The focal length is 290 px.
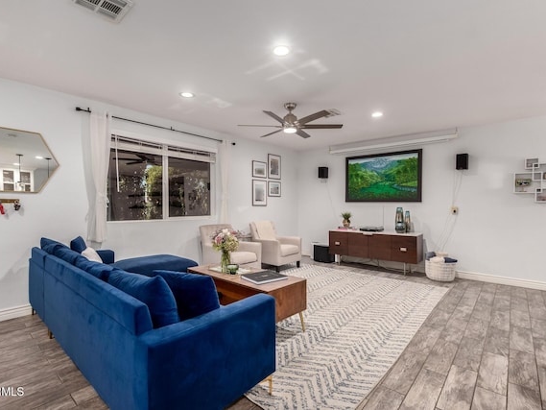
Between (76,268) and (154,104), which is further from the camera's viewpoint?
(154,104)

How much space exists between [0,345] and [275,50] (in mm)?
3556

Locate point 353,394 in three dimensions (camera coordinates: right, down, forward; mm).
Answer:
(531, 1255, 1980)

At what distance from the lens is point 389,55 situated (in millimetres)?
2683

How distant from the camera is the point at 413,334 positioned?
2.89 m

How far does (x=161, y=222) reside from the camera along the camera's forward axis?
4526 mm

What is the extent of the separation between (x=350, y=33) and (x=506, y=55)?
59.4 inches

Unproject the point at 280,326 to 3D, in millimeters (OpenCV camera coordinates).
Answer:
(72, 1242, 3013)

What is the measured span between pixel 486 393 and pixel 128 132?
468cm

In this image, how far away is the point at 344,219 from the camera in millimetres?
6296

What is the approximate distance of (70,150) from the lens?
11.7 feet

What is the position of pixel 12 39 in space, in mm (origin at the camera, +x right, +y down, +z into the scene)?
(-2149, -1362, 2357)

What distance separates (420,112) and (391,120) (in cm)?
47

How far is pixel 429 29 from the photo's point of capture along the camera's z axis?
229 cm

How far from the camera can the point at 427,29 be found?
7.51ft

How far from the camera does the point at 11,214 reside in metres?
3.14

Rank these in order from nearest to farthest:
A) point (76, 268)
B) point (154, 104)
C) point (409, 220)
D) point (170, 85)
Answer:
point (76, 268)
point (170, 85)
point (154, 104)
point (409, 220)

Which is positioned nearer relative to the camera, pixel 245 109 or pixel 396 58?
pixel 396 58

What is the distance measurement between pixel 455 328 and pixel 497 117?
3371mm

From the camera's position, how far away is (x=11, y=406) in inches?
70.0

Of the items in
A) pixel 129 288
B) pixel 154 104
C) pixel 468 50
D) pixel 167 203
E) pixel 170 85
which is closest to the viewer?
pixel 129 288

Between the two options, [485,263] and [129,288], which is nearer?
[129,288]

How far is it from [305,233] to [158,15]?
577 cm
